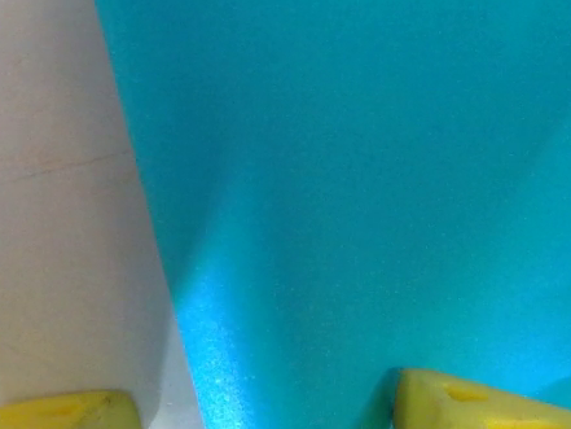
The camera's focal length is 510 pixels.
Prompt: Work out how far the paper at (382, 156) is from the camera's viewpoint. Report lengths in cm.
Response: 8.4cm, roughly.

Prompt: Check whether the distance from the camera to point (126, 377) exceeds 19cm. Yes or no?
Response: No.

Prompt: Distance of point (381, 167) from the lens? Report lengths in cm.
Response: About 8.4cm.

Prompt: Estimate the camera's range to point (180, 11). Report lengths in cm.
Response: It's 6.6cm away.

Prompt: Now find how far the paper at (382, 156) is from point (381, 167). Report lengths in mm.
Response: About 2mm apart.

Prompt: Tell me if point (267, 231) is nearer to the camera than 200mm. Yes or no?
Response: Yes.

